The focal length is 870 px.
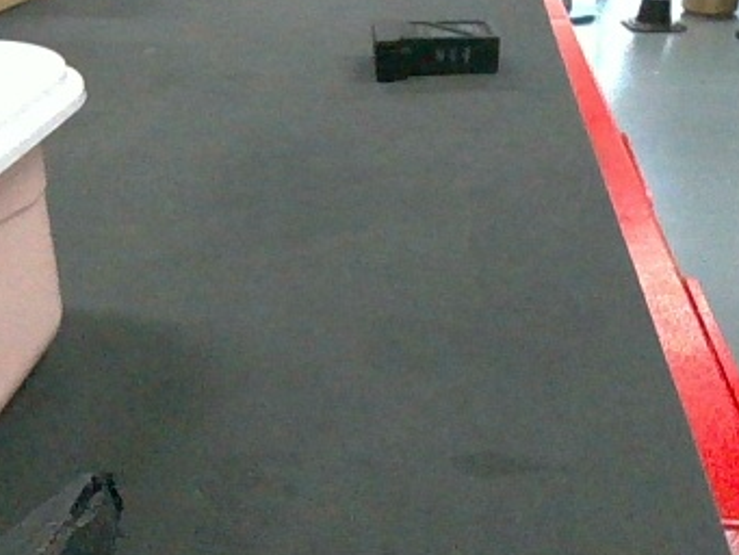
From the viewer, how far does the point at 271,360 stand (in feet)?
1.608

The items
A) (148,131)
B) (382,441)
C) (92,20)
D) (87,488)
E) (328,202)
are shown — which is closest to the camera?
(87,488)

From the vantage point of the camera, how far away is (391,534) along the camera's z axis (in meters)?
0.375

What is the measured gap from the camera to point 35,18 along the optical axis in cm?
119.2

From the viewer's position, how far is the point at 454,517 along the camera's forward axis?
1.255 feet

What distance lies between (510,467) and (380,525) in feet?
0.237

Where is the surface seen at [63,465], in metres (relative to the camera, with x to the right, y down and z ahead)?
(-0.145, 0.090, 0.414)

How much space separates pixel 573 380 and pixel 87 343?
275 mm

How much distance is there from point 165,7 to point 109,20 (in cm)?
9.7

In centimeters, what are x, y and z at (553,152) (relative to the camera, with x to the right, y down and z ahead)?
(16.0, -10.8, 76.5)

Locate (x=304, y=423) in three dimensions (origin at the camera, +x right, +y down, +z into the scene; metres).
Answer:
(-0.033, 0.074, 0.440)

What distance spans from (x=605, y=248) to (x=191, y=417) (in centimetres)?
31.7

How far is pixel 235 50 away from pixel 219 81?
0.385ft

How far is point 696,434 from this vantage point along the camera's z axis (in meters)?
0.437

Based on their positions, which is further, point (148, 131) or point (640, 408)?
point (148, 131)

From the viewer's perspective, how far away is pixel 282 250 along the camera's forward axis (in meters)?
0.609

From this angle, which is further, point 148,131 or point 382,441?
point 148,131

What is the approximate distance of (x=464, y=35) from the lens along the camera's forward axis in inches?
37.36

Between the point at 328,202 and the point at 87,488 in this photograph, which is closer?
the point at 87,488

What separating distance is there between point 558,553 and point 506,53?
0.774 m

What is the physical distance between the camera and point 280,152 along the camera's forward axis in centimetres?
77.1

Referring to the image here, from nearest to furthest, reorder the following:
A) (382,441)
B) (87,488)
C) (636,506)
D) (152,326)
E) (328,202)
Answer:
(87,488), (636,506), (382,441), (152,326), (328,202)

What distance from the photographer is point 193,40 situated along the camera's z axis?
42.93 inches
